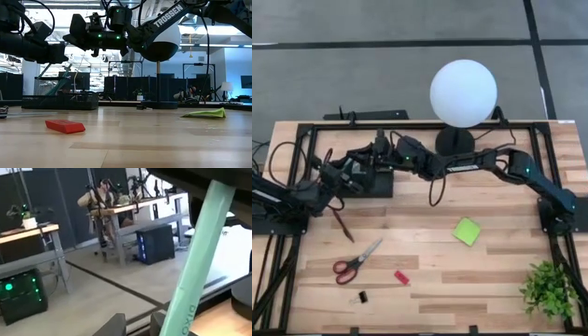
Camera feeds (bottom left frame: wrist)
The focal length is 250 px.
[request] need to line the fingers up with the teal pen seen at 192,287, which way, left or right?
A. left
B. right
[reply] B.
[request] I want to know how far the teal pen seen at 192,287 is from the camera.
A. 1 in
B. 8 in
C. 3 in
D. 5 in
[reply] C.
